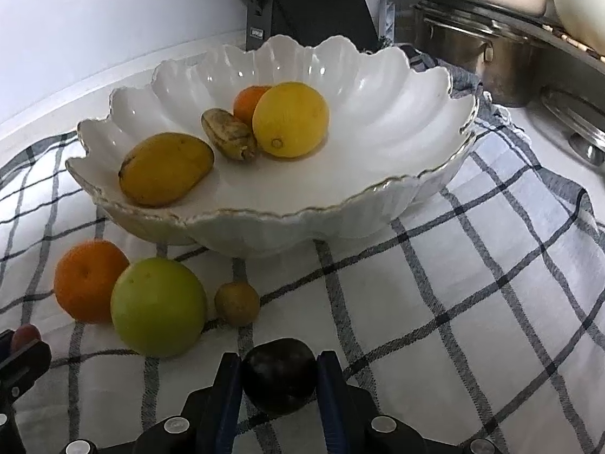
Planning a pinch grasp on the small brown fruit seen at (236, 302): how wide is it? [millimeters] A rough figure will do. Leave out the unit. 22
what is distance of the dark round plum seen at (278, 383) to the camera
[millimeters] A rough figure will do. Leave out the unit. 114
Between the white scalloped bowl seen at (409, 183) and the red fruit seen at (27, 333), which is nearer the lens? white scalloped bowl
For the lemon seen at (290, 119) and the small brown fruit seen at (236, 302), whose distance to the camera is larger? lemon
